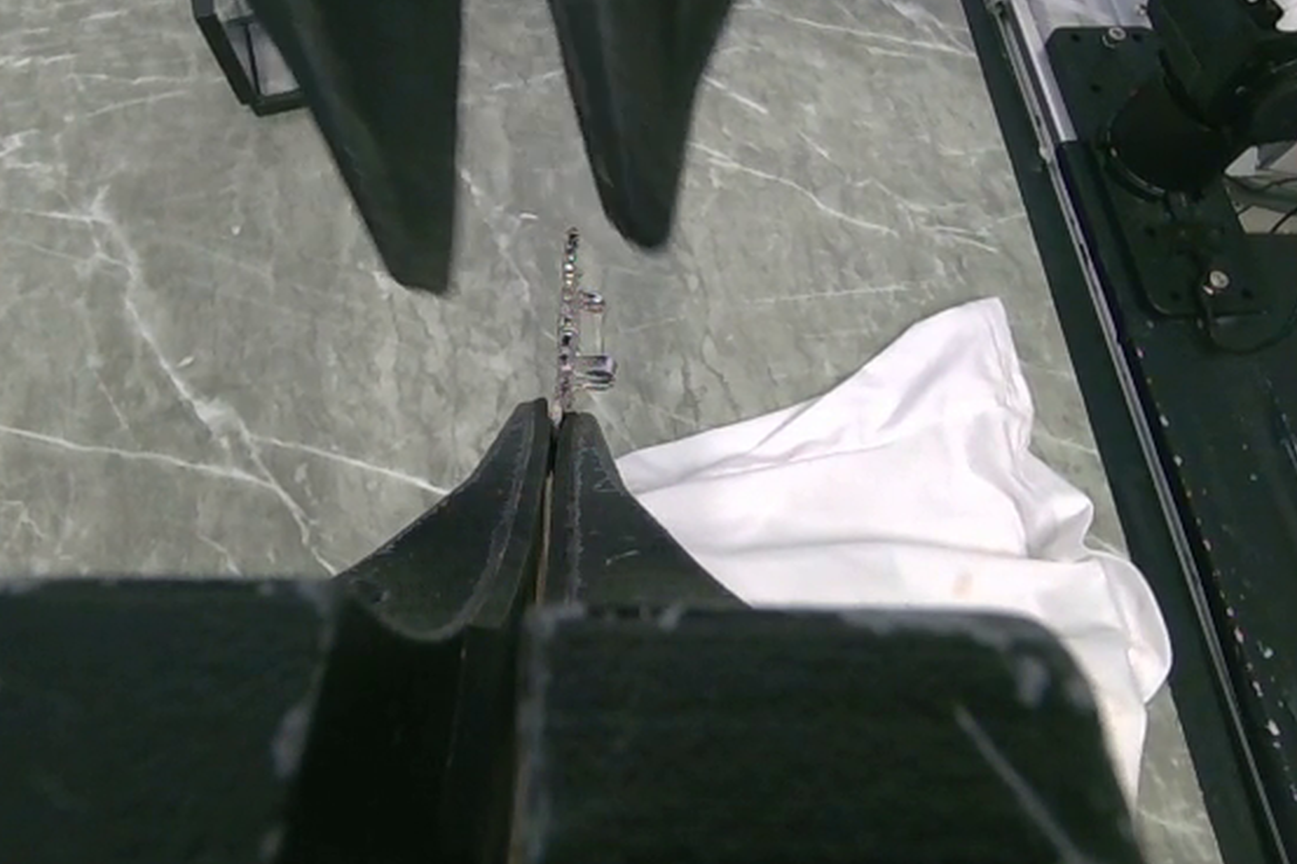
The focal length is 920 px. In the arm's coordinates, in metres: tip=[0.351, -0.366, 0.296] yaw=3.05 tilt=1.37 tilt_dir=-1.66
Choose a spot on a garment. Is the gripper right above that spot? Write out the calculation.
Garment: pixel (907, 483)
Spot straight below the gripper: (577, 670)
Offset right in the picture ≈ 0.150 m
Offset up in the picture ≈ 0.083 m
Picture right, in the arm's axes = (cos(yaw), sin(yaw)) = (cos(3.05), sin(3.05)) = (-0.996, 0.091)
Picture up, in the arm's axes = (-sin(yaw), cos(yaw)) = (-0.091, -0.996)
Move = offset right × picture right + offset up × picture up = 0.150 × (-0.996, 0.091) + 0.083 × (-0.091, -0.996) = (-0.157, -0.069) m
Target = tip + move = (0.351, -0.366) + (-0.157, -0.069) = (0.194, -0.435) m
Distance to move = √((-0.157)² + (-0.069)²) = 0.171 m
Lined up (within 0.02 m)? 0.171 ≥ 0.02, so no
